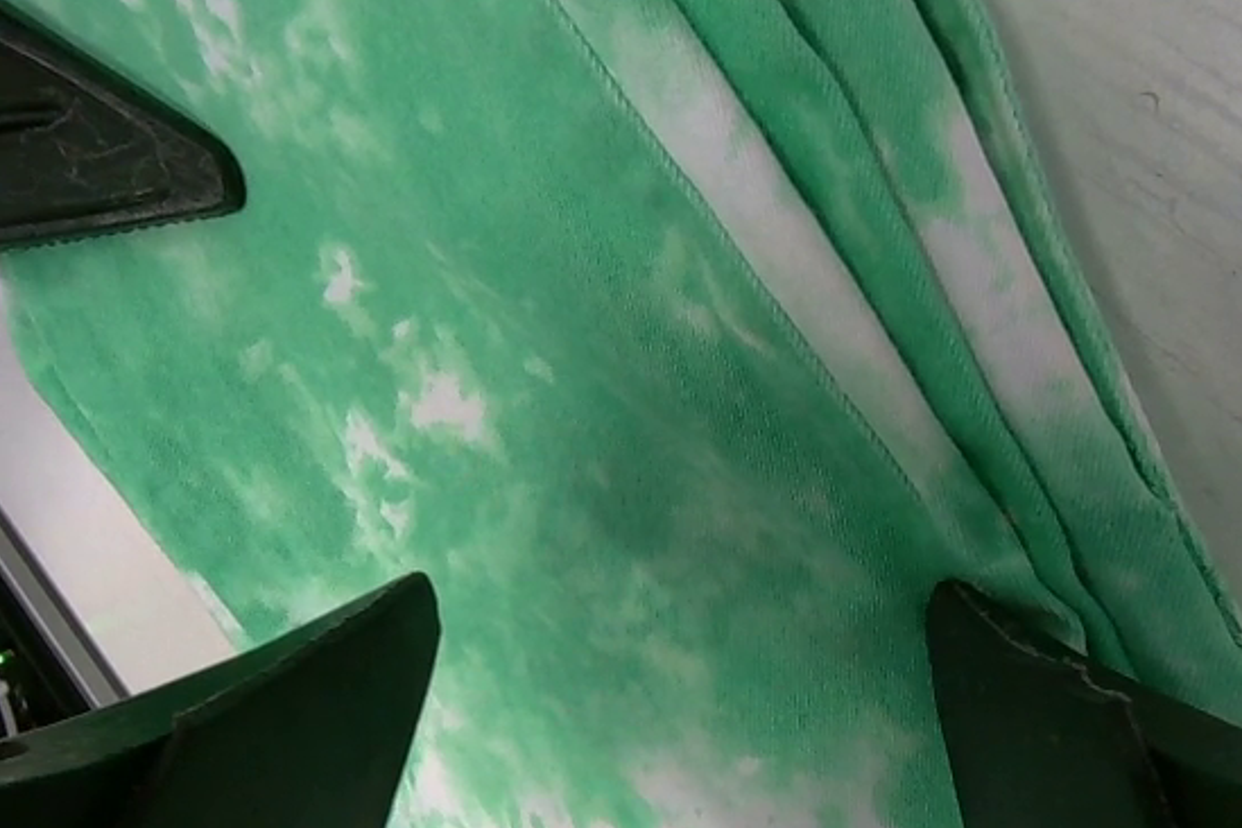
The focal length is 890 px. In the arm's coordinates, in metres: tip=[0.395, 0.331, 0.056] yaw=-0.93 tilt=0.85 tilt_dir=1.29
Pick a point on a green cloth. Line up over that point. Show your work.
Green cloth: at (643, 304)
Where the gripper would land: (742, 573)
Gap right in the picture ≈ -0.018 m
Gap up in the picture ≈ 0.048 m
Picture right, in the arm's axes = (cos(yaw), sin(yaw)) = (cos(-0.93), sin(-0.93)) = (0.598, -0.802)
Picture up, in the arm's axes = (-sin(yaw), cos(yaw)) = (0.802, 0.598)
Move = gap right × picture right + gap up × picture up = -0.018 × (0.598, -0.802) + 0.048 × (0.802, 0.598) = (0.028, 0.043) m
Target = tip + move = (0.395, 0.331) + (0.028, 0.043) = (0.423, 0.374) m
Distance to move = √(0.028² + 0.043²) = 0.051 m
Lined up before the move (within 0.02 m)? 0.051 ≥ 0.02, so no
